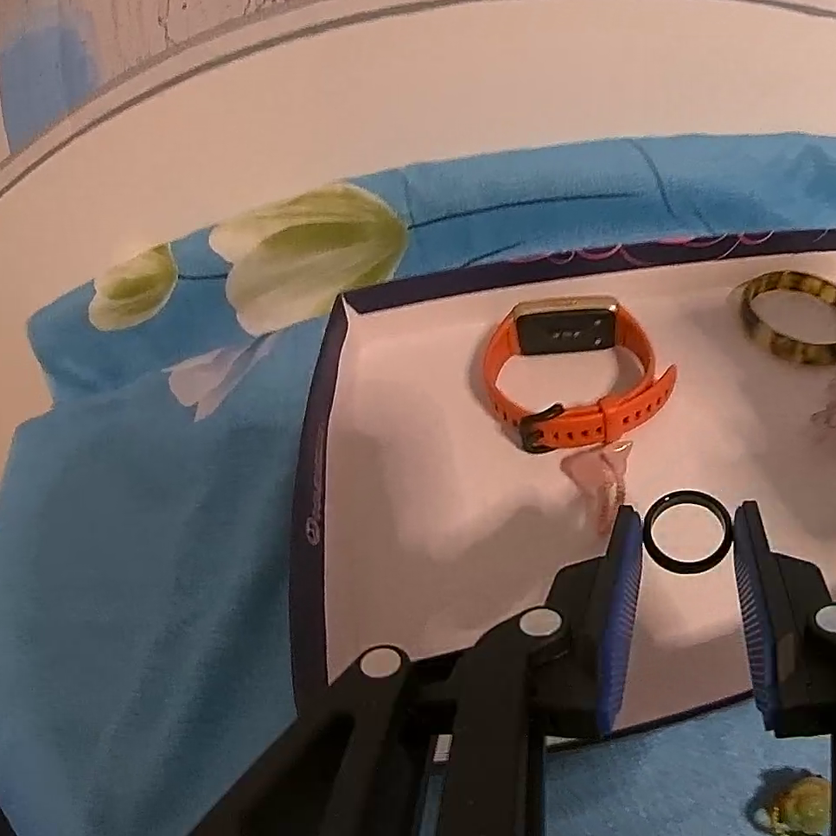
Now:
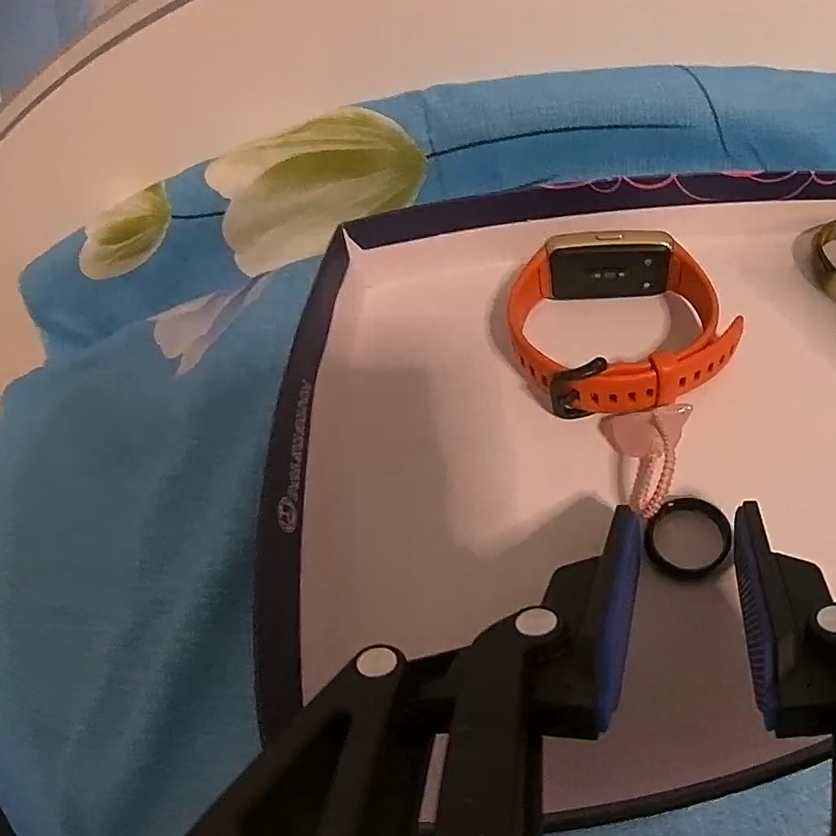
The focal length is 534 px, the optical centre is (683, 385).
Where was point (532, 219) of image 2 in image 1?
[500, 287]
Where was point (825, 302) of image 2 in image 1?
[751, 348]
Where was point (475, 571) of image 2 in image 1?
[464, 575]
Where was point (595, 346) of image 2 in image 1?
[555, 393]
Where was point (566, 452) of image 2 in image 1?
[534, 483]
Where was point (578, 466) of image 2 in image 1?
[544, 495]
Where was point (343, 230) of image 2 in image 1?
[342, 298]
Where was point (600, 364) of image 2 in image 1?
[558, 409]
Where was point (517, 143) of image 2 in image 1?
[486, 215]
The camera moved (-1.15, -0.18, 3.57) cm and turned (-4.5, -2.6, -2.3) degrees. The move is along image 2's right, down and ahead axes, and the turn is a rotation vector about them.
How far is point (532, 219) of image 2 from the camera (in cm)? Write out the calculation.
In image 1: (500, 287)
Lens distortion: too large to triangulate
Estimated depth ≈ 18.4 cm
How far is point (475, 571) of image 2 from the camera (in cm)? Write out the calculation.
In image 1: (464, 575)
Lens distortion: too large to triangulate
Estimated depth ≈ 11.9 cm
